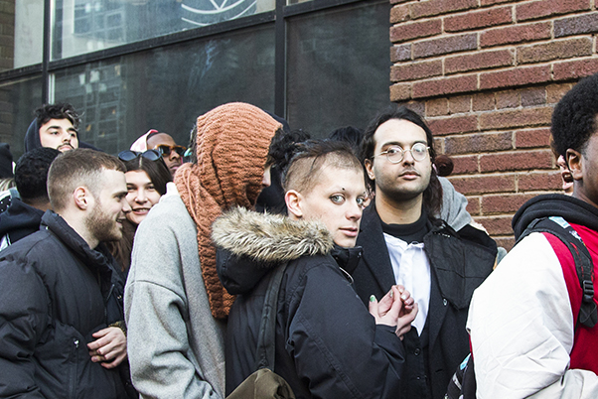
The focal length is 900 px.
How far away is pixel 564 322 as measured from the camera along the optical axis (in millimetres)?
1847

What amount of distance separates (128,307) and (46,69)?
195 inches

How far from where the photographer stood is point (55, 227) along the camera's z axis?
129 inches

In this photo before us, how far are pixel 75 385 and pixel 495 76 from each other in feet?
7.51

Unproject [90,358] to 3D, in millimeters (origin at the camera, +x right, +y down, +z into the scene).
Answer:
(-728, 567, 3270)

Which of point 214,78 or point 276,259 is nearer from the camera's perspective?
point 276,259

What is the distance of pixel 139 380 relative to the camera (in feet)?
9.33

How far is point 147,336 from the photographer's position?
2.82 m

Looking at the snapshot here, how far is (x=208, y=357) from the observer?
2.94m

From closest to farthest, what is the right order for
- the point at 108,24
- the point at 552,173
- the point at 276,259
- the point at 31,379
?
1. the point at 276,259
2. the point at 31,379
3. the point at 552,173
4. the point at 108,24

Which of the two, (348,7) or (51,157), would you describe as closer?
(51,157)

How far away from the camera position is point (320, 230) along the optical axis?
2615 millimetres

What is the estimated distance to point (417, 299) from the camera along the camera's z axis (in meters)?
3.14

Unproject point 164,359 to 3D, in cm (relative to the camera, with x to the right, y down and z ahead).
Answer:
(-40, 49, 279)

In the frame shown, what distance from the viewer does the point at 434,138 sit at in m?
4.31

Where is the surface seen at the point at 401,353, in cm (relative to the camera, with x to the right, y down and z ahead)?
(28, 42, 243)

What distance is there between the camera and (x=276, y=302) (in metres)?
2.53

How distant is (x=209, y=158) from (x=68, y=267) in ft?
2.23

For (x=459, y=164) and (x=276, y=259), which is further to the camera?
(x=459, y=164)

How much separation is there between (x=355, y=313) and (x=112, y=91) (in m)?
4.83

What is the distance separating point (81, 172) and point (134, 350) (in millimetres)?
847

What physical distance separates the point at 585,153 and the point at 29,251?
6.42ft

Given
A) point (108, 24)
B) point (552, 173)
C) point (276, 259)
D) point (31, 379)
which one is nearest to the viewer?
point (276, 259)
